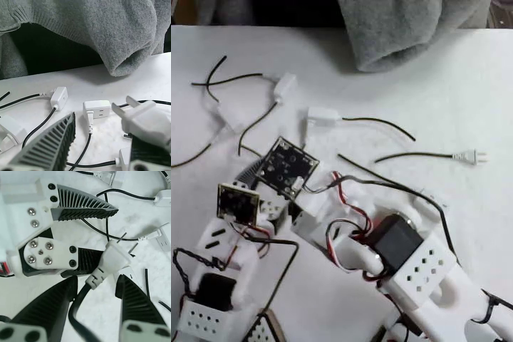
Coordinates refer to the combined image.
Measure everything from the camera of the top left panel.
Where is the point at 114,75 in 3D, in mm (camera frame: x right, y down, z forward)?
(61, -20, 337)

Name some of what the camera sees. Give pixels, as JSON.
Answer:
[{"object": "white two-prong plug", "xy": [145, 121]}]

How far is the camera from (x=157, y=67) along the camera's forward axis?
37.7cm

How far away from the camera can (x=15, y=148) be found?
0.225 m

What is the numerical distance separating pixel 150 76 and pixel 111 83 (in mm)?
89

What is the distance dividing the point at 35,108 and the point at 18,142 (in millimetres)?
65

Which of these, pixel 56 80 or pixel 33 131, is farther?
pixel 56 80

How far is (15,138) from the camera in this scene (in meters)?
0.229

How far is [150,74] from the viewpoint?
35.6 cm

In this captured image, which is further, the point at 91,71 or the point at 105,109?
the point at 91,71

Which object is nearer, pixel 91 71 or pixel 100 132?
pixel 100 132

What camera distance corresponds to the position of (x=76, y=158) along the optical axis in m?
0.212

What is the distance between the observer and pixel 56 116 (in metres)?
0.266

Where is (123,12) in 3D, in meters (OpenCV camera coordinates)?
(0.070, -0.133, 0.297)

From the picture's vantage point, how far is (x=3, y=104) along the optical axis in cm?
29.2

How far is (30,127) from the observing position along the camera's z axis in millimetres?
250

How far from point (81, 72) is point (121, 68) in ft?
0.285

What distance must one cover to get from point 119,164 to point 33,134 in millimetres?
128
